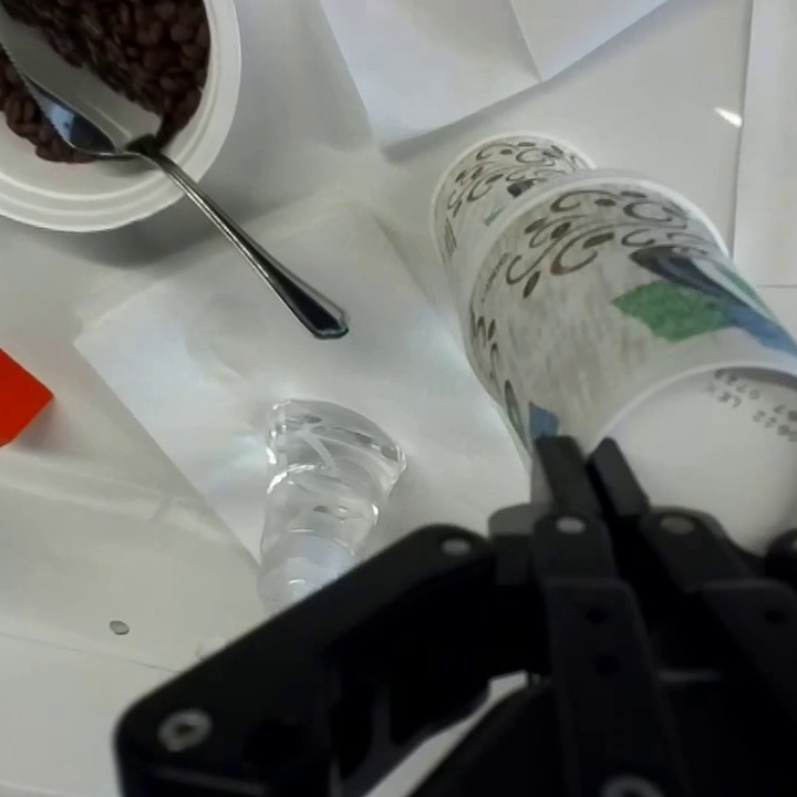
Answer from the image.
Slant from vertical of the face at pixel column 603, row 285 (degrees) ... 11
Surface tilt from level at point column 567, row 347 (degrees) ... 77
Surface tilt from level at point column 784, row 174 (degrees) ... 0
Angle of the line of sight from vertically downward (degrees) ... 31
